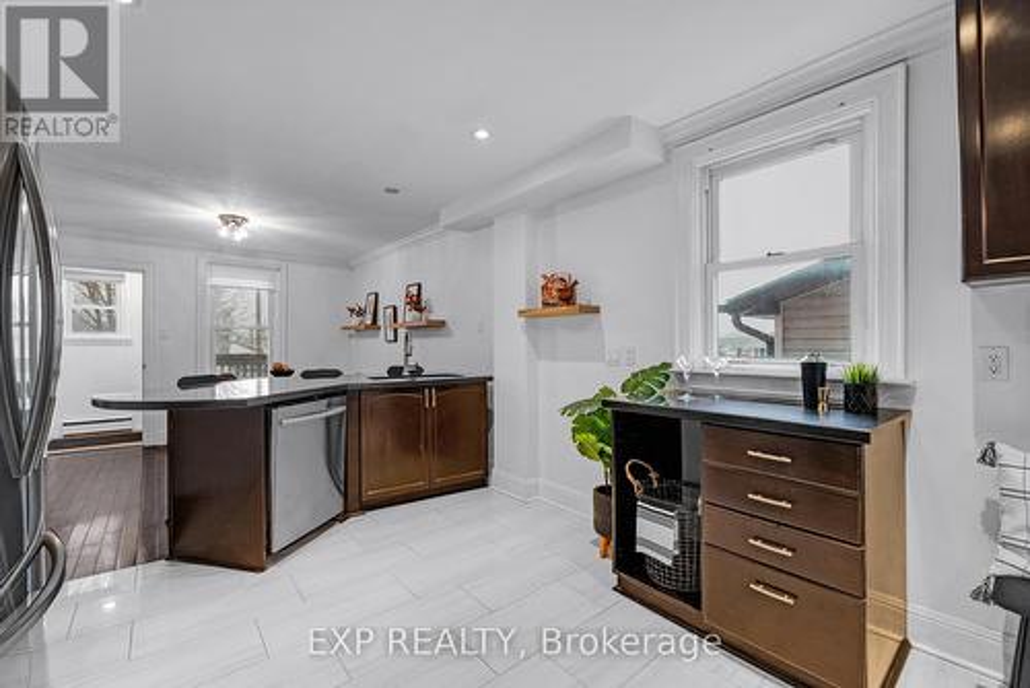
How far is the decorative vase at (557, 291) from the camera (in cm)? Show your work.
Edge pixels: (540, 290), (577, 290)
Real size ≈ 27.0 cm
Apparent size = 577 − 540 = 37 px
Focal length ≈ 470 px
Depth = focal length × real size ÷ apparent size = 470 × 27.0 ÷ 37 = 343.0 cm
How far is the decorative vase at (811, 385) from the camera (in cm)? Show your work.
Edge pixels: (813, 353), (812, 410)
Real size ≈ 23.7 cm
Apparent size = √((813 − 812)² + (410 − 353)²) = 57 px
Depth = focal length × real size ÷ apparent size = 470 × 23.7 ÷ 57 = 195.4 cm
